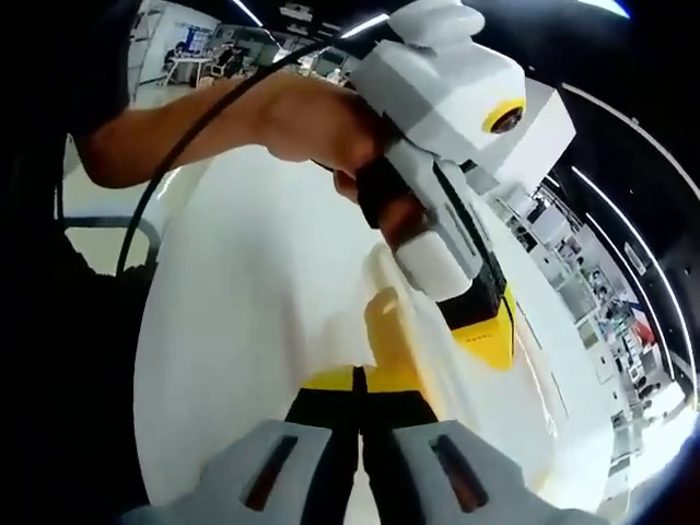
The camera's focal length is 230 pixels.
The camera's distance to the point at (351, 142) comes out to 3.8 inches.
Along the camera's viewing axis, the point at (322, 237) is 10.4 inches out.
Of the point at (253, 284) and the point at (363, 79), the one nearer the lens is the point at (363, 79).
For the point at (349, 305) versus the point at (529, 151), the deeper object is the point at (529, 151).
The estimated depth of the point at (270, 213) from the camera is 9.8 inches.
